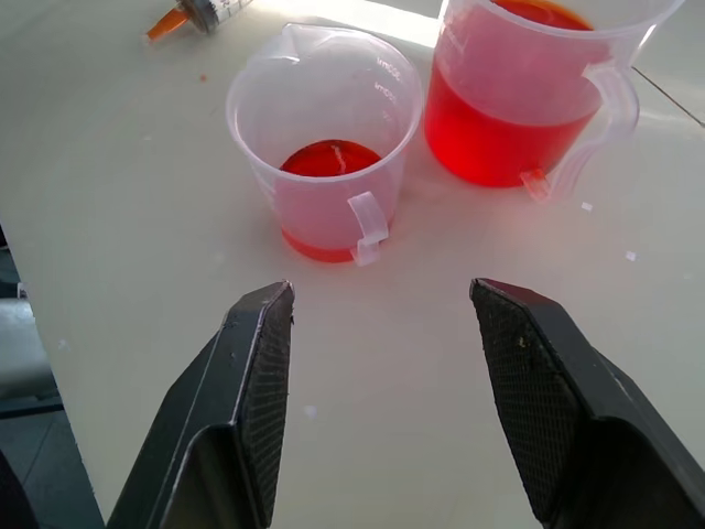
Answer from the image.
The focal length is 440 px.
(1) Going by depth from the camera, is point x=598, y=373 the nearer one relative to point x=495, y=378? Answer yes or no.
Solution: yes
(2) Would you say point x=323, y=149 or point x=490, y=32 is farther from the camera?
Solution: point x=323, y=149
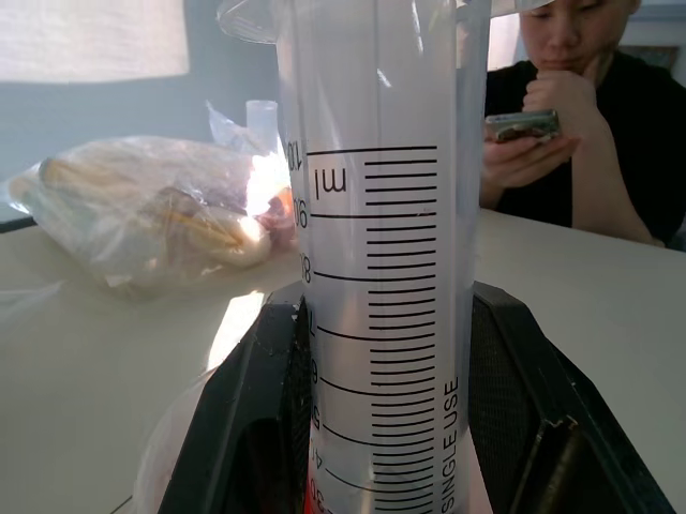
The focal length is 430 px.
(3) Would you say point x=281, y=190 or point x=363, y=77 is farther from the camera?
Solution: point x=281, y=190
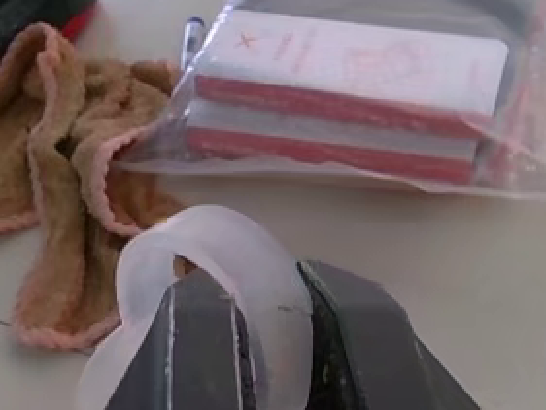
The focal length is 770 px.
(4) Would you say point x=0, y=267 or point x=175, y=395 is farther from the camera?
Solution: point x=0, y=267
